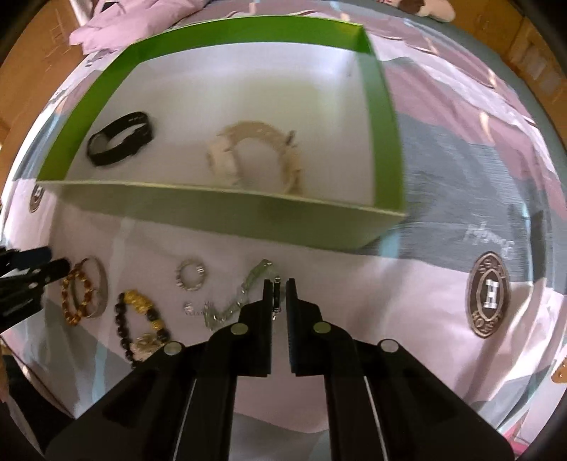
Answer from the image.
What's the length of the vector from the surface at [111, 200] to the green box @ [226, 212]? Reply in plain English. Straight line: 8.5cm.
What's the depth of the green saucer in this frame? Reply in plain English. I can't spot any green saucer.
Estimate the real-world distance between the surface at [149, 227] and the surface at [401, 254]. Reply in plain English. I get 19.3cm.
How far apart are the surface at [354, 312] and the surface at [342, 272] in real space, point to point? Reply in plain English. Somewhere around 2.8cm.
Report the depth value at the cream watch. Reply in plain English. It's 16.5cm away.
